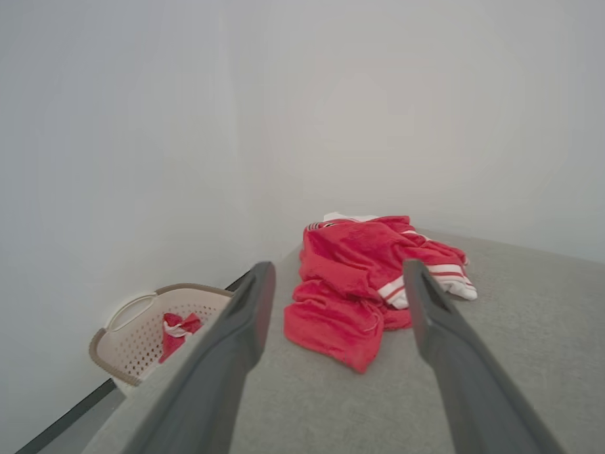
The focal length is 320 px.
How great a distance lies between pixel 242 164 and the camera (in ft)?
2.94

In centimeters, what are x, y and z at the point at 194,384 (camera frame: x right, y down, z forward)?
(-2.1, 3.1, 6.7)

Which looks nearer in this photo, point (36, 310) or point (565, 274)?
point (565, 274)

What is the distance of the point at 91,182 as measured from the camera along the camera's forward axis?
2.178 feet

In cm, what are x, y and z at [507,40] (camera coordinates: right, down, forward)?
(32.4, -29.8, 46.2)

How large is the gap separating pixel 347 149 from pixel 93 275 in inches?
23.00

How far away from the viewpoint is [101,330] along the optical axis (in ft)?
2.34

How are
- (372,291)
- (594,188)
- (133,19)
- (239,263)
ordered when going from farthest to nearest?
(239,263) → (133,19) → (594,188) → (372,291)

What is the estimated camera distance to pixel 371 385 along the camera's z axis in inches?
10.29

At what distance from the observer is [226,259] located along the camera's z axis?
3.250 ft

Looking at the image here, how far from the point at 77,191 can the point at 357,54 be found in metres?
0.59

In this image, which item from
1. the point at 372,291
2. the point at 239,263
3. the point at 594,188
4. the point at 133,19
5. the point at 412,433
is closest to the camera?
the point at 412,433

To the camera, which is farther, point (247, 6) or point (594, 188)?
point (247, 6)

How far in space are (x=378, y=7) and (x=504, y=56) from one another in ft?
0.76

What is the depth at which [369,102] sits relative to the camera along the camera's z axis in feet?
2.03

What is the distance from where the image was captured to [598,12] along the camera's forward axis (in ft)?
1.28

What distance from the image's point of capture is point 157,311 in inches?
31.13

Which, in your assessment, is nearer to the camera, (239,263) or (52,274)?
(52,274)

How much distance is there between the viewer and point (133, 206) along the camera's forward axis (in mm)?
737

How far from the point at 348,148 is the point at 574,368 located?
21.36 inches

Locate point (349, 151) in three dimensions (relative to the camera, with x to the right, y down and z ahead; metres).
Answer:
(0.100, -0.162, 0.686)

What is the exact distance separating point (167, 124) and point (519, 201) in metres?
0.74

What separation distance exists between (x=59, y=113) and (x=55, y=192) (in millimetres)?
139
